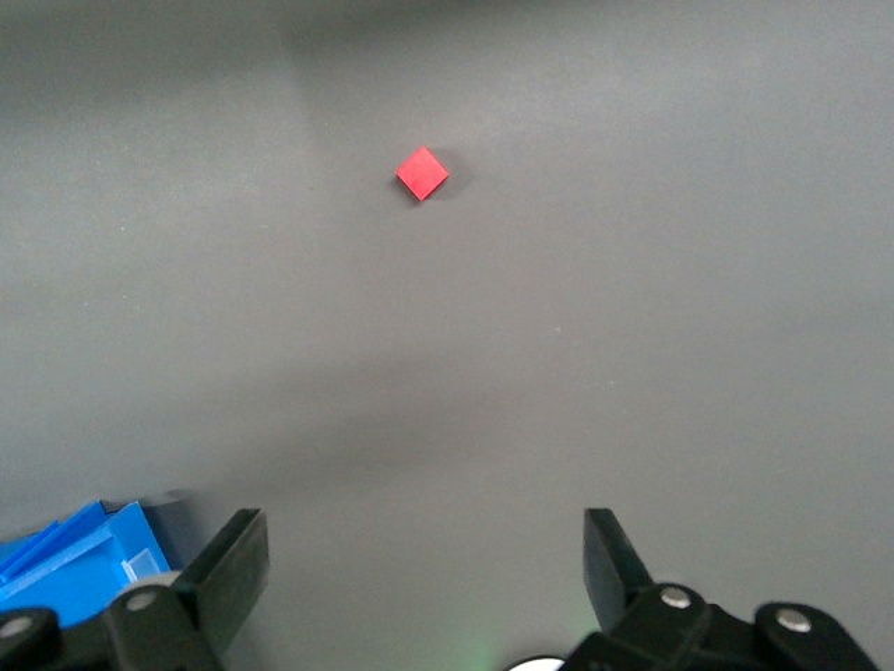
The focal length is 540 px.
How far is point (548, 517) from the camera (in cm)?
63.1
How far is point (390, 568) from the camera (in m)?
0.648
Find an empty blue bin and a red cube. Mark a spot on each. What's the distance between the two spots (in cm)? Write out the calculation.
Empty blue bin: pixel (84, 545), depth: about 53.0 cm
Red cube: pixel (422, 175), depth: about 51.4 cm
Difference across the image: about 49.3 cm
Depth difference = 53.0 - 51.4 = 1.6 cm
Total distance = sqrt(difference across the image^2 + depth difference^2) = sqrt(49.3^2 + 1.6^2) = 49.3 cm
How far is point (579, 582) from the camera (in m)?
0.655
